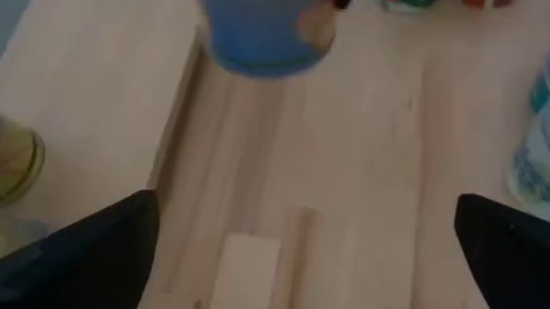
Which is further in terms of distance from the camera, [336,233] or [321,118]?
[321,118]

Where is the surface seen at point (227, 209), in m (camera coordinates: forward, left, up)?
(0.327, 0.036, -0.042)

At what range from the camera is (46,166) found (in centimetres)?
32.8

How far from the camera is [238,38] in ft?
0.572

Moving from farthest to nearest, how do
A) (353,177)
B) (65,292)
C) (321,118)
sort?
(321,118), (353,177), (65,292)

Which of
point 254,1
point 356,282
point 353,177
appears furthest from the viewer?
point 353,177

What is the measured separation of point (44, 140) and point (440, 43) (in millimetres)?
331

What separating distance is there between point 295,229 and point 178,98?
5.37 inches

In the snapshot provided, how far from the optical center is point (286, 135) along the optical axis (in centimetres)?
33.9

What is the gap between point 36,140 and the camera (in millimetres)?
331

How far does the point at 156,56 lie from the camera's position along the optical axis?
34.6 centimetres

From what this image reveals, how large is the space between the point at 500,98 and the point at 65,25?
1.242 feet

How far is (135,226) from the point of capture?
91 millimetres

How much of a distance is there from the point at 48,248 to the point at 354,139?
27.3 cm

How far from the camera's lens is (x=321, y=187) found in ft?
1.038

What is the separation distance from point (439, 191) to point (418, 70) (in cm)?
10.1

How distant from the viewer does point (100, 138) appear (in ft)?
1.072

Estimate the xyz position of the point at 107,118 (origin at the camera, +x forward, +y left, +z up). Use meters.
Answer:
(0.333, 0.133, 0.028)

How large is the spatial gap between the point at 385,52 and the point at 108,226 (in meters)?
0.309

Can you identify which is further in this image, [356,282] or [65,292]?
[356,282]

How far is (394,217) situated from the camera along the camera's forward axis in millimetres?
295

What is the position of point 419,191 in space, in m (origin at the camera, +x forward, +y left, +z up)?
(0.298, -0.103, -0.026)

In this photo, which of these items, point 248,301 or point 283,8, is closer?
point 283,8
